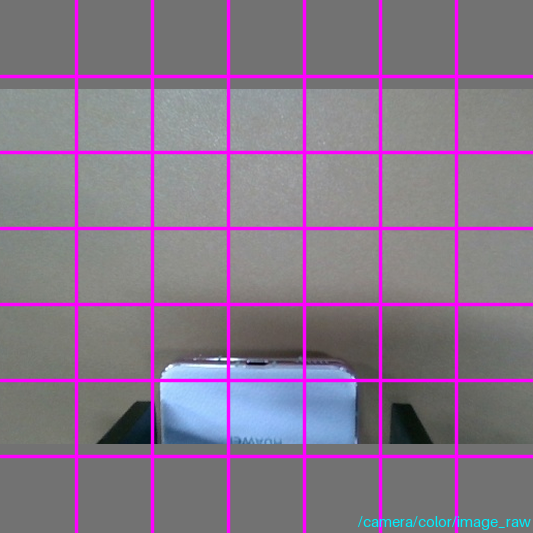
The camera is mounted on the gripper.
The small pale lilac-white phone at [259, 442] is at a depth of 0.142 m.
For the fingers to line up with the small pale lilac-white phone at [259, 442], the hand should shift 0.005 m to the left.
